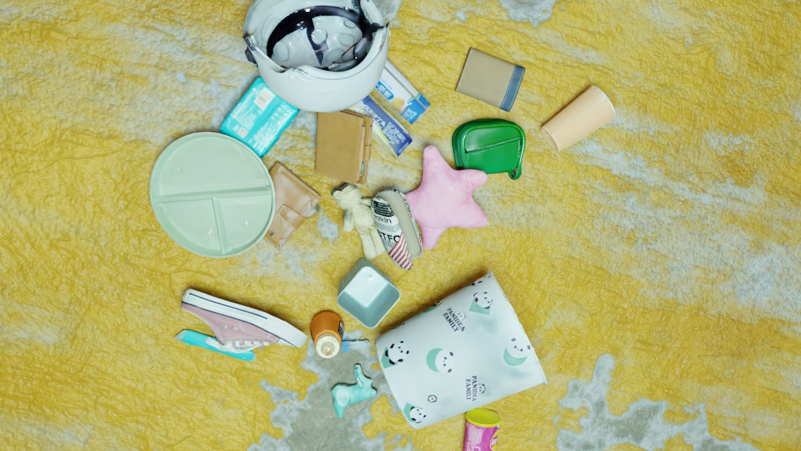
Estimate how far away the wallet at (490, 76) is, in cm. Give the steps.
Opposite edges: (462, 68), (518, 89)
True size parallel to the image plane ≈ 11.3 cm
Apparent size = √((518 - 462)² + (89 - 68)²) = 60 px
Focal length ≈ 570 px
Depth = focal length · true size / apparent size = 570 · 11.3 / 60 = 107.3 cm
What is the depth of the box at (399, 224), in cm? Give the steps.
Opposite edges: (380, 191), (411, 268)
True size parallel to the image plane ≈ 15.6 cm
Apparent size = √((411 - 380)² + (268 - 191)²) = 83 px
Depth = focal length · true size / apparent size = 570 · 15.6 / 83 = 107.1 cm
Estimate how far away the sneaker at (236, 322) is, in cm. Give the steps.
Opposite edges: (181, 305), (304, 343)
True size parallel to the image plane ≈ 23.8 cm
Apparent size = √((304 - 181)² + (343 - 305)²) = 129 px
Depth = focal length · true size / apparent size = 570 · 23.8 / 129 = 105.2 cm
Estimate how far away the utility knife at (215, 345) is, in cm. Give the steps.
Opposite edges: (177, 334), (255, 356)
True size parallel to the image plane ≈ 15.6 cm
Apparent size = √((255 - 177)² + (356 - 334)²) = 81 px
Depth = focal length · true size / apparent size = 570 · 15.6 / 81 = 109.8 cm
